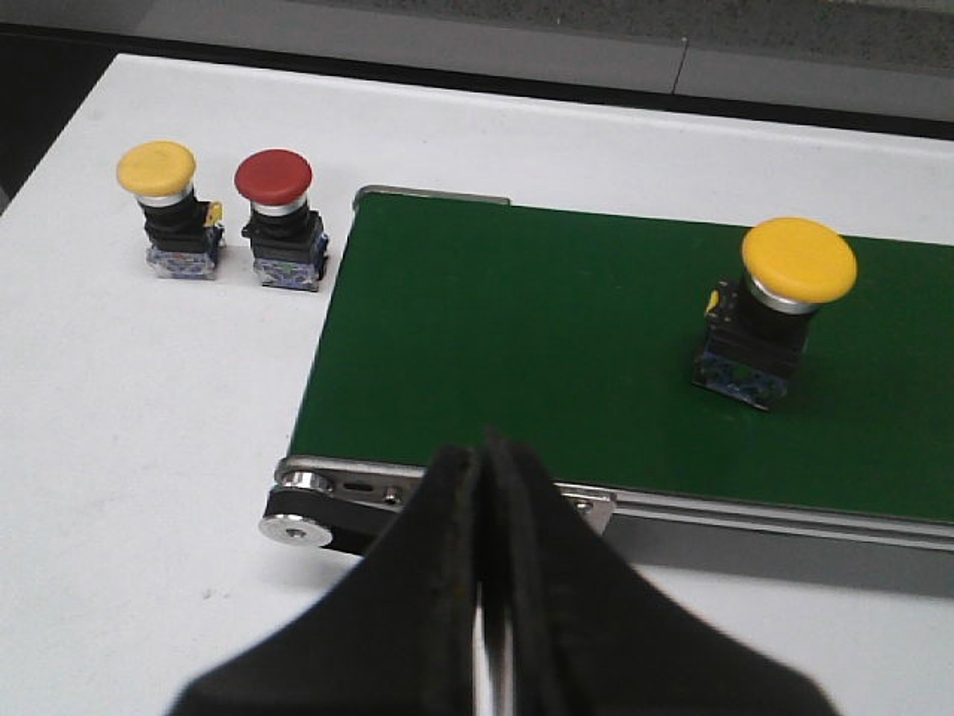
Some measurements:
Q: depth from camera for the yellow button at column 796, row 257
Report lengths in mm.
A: 265 millimetres
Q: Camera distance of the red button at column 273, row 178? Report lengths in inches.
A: 14.5 inches
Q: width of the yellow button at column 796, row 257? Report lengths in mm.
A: 38 millimetres
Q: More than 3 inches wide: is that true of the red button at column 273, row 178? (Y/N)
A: N
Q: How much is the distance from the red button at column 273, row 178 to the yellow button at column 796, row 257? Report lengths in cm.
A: 24.6 centimetres
